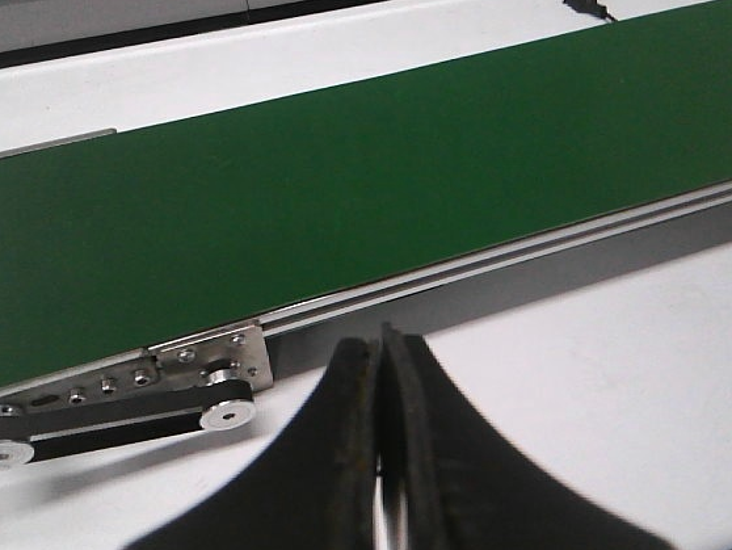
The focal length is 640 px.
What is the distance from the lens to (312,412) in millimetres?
92

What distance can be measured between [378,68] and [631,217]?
0.258 metres

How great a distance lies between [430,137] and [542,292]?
0.384ft

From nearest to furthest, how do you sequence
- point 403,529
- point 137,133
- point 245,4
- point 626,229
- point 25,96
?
point 403,529 < point 626,229 < point 137,133 < point 25,96 < point 245,4

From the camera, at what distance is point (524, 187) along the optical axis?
354 millimetres

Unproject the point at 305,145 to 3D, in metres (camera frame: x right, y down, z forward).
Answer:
(-0.036, -0.077, 0.376)

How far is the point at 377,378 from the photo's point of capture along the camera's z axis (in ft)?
0.360

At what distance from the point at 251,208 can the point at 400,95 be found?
0.407ft

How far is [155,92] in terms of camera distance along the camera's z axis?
50.7 cm

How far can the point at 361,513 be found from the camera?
2.93 inches

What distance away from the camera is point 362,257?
33.1cm

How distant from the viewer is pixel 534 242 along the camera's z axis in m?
0.339

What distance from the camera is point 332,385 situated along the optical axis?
10.2 centimetres

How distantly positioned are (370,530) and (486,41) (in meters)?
0.523

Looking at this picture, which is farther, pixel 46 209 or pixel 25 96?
pixel 25 96

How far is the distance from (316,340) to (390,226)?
0.289ft

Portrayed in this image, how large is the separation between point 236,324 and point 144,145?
5.43 inches

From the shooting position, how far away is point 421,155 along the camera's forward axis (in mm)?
369

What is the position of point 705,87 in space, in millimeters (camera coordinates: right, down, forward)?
(213, -118, 396)

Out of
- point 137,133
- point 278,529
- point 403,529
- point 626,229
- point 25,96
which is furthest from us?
point 25,96

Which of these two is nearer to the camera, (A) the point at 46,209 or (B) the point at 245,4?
(A) the point at 46,209

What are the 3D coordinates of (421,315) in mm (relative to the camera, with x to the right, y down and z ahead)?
(34, 24, 390)

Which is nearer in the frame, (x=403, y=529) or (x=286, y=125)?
(x=403, y=529)
